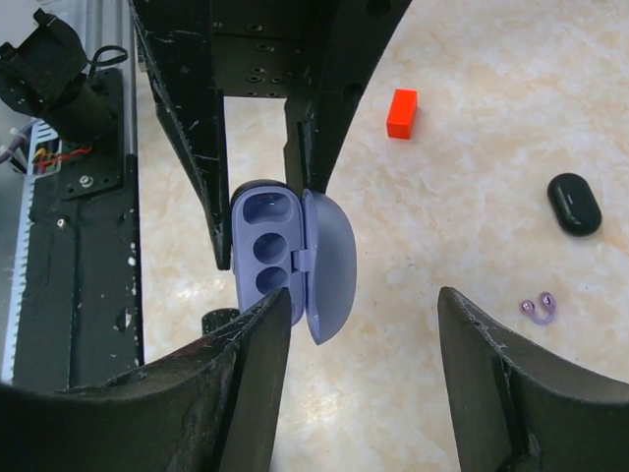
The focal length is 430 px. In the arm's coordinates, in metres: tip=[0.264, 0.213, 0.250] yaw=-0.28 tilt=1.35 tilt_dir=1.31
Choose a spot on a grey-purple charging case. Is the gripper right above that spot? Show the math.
Grey-purple charging case: at (294, 243)
Where the gripper would land: (386, 392)
Gap right in the image ≈ -0.029 m
Gap up in the image ≈ 0.024 m
Image right, in the arm's axes = (cos(yaw), sin(yaw)) = (cos(-0.28), sin(-0.28)) = (0.961, -0.276)
Image up, in the arm's axes = (-sin(yaw), cos(yaw)) = (0.276, 0.961)
Move = gap right · image right + gap up · image up = -0.029 · (0.961, -0.276) + 0.024 · (0.276, 0.961) = (-0.021, 0.031) m
Goal = tip + move = (0.264, 0.213) + (-0.021, 0.031) = (0.243, 0.244) m
Distance to move = √((-0.021)² + 0.031²) = 0.037 m
Lined up (within 0.02 m)? 0.037 ≥ 0.02, so no
